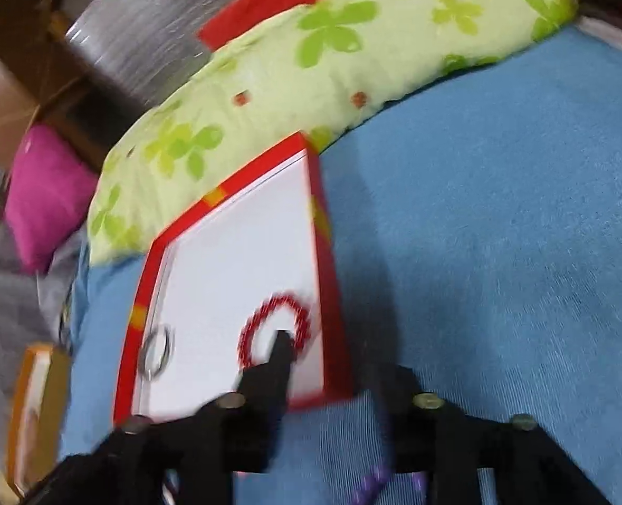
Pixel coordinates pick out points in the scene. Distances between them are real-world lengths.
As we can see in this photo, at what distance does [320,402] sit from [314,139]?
26.6 cm

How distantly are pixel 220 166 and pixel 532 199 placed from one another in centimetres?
33.8

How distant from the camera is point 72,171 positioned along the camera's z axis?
0.693m

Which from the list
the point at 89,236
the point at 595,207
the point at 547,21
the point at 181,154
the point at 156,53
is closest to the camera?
the point at 595,207

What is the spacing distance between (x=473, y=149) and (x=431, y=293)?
0.129m

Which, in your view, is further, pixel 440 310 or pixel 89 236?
pixel 89 236

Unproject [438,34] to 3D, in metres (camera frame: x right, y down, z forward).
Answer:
(0.125, -0.221, 0.253)

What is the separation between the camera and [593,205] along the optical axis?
144 millimetres

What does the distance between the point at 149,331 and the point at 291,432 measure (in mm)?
250

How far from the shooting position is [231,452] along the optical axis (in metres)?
0.067

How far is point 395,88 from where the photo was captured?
296 mm

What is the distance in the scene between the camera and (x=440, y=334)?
0.547 feet

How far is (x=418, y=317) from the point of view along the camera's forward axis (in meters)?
0.181

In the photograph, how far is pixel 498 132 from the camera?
220 mm

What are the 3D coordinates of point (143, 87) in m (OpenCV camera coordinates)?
(-0.556, -0.541, 0.863)

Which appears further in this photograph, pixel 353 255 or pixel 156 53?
pixel 156 53

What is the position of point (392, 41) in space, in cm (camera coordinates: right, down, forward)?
(7.8, -21.0, 26.7)

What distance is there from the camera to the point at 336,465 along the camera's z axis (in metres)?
0.155

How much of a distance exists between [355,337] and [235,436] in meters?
0.133

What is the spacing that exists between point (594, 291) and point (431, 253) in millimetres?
108

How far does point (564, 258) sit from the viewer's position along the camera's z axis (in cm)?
14.4

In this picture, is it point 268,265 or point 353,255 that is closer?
point 353,255

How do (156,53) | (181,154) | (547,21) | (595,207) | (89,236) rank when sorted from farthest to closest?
(156,53) > (89,236) > (181,154) > (547,21) > (595,207)
